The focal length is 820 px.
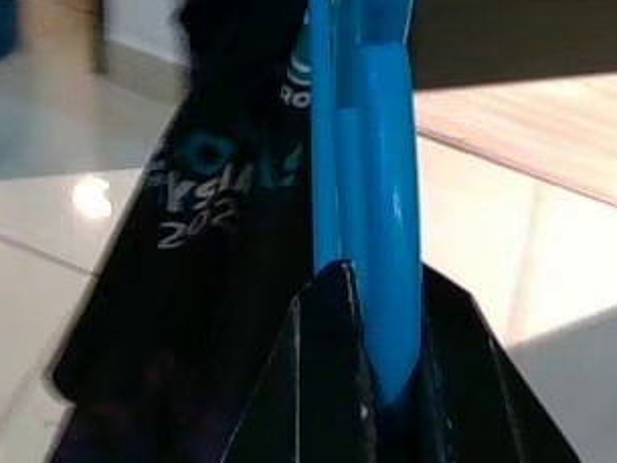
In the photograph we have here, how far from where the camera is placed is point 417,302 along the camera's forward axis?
0.270ft

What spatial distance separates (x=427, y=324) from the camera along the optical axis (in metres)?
0.086

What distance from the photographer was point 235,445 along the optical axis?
77mm

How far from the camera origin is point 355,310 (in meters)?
0.086

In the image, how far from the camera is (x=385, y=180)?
0.272 feet

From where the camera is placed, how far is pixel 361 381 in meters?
0.077

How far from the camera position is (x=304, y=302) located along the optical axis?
0.087m

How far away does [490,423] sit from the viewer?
2.93 inches

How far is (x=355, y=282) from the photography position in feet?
0.282
